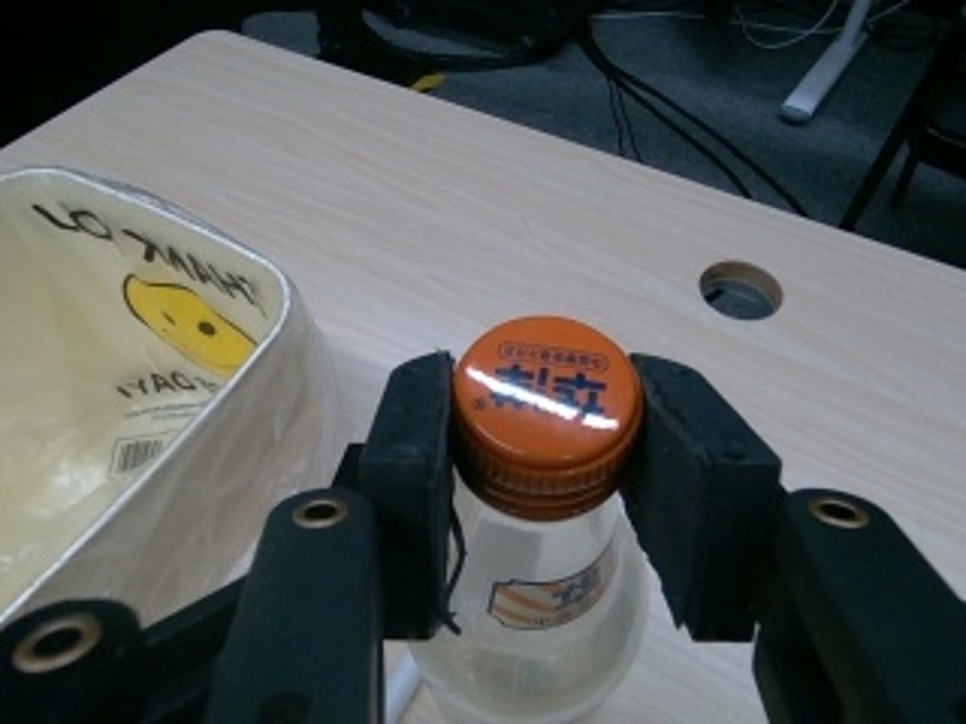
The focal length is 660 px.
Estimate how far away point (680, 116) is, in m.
1.568
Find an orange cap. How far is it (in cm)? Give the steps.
Pixel: (547, 396)
Endpoints: (457, 417), (641, 417)
Span in pixels = 641 − 457 = 184 px
True span ≈ 2.5 cm
Depth = focal length × true span / span in pixels = 660 × 2.5 / 184 = 9.0 cm
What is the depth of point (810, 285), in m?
0.402
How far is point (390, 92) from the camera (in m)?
0.545
